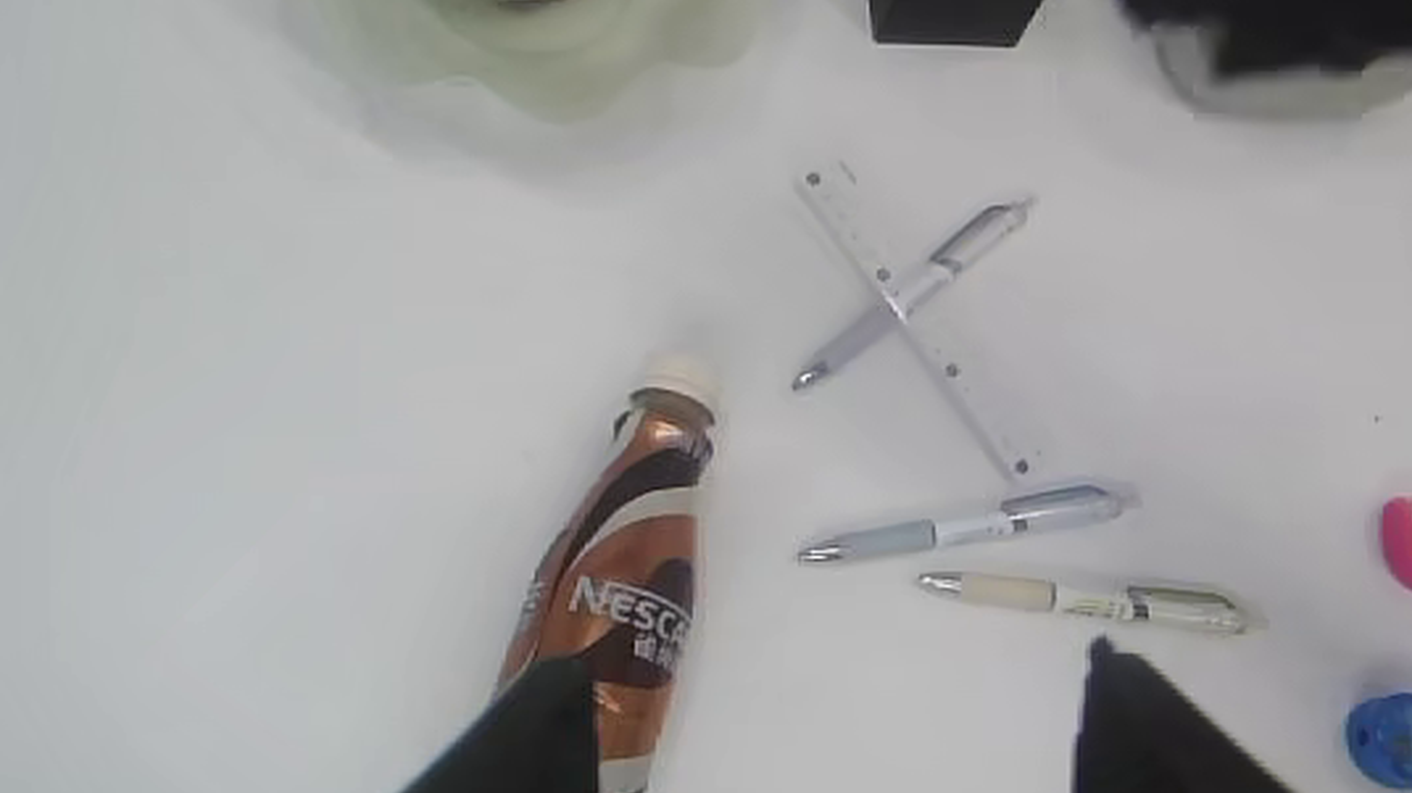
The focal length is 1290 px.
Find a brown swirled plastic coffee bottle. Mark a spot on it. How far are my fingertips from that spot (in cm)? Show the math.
Where the fingertips would meet: at (840, 749), depth ≈ 12.0 cm
Brown swirled plastic coffee bottle: at (612, 594), depth ≈ 43.0 cm
Forward = object depth - fingertip depth = 43.0 - 12.0 = 31.0 cm
Right of the fingertips ≈ -7.0 cm
Down from the fingertips ≈ 3.0 cm
Total distance = √(forward² + right² + down²) = √(31.0² + (-7.0)² + 3.0²) = 31.9 cm
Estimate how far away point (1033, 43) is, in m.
0.623
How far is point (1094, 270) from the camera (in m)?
0.587
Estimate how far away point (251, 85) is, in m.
0.525
